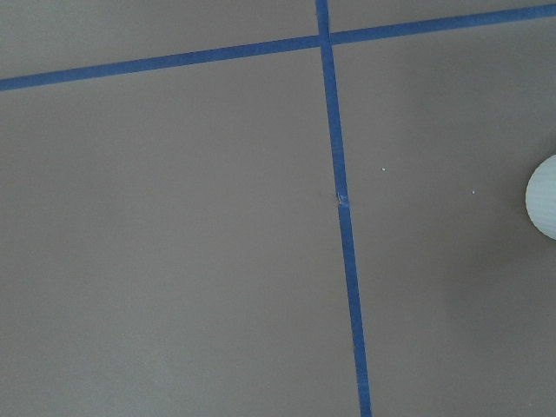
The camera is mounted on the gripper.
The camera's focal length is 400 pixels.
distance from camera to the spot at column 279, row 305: 36 cm
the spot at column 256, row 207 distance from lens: 35 cm
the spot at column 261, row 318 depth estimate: 36 cm
